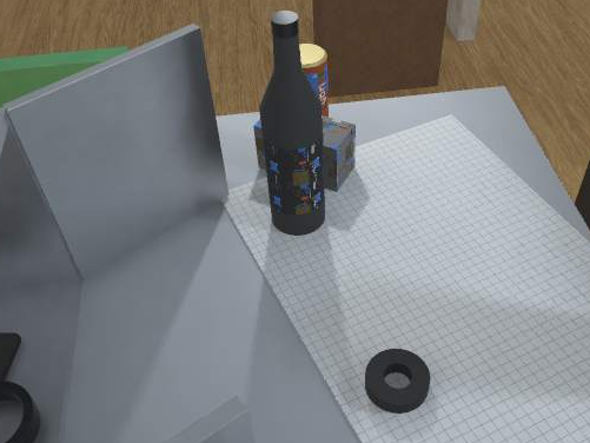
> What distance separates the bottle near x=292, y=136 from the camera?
Depth: 0.792 m.
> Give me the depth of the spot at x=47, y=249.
0.815 m from the camera.
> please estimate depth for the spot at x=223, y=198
Roughly 0.969 m from the viewpoint.
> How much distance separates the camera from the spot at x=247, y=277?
0.867 m or so.
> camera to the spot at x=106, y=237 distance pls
It's about 0.860 m away.
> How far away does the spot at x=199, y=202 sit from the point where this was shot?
About 0.940 m from the camera.
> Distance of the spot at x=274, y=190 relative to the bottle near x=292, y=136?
I get 0.100 m.
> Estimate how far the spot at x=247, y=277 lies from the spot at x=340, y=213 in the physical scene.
Just about 0.168 m.
